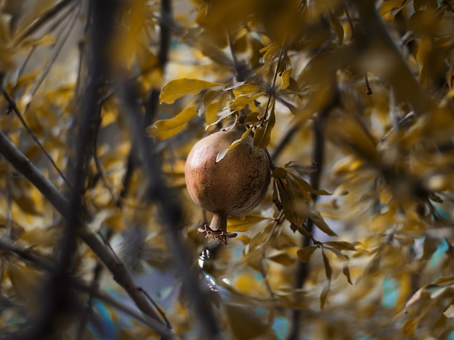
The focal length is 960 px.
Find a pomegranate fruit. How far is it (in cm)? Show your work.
Location: (225, 178)
Edges: (217, 238), (235, 127)
Apparent size = sqrt((235 - 217)^2 + (238 - 127)^2) = 112 px
Actual size: about 9.6 cm
Depth = focal length * actual size / apparent size = 960 * 9.6 / 112 = 82.3 cm
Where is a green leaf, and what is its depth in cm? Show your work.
Location: (183, 89)
Edges: (159, 95), (221, 84)
Apparent size = sqrt((221 - 159)^2 + (95 - 84)^2) = 63 px
Actual size: about 5.5 cm
Depth = focal length * actual size / apparent size = 960 * 5.5 / 63 = 83.8 cm
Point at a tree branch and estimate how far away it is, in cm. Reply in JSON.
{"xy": [309, 223], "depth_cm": 118.9}
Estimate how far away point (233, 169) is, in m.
0.810
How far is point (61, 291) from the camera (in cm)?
49.0
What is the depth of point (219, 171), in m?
0.811
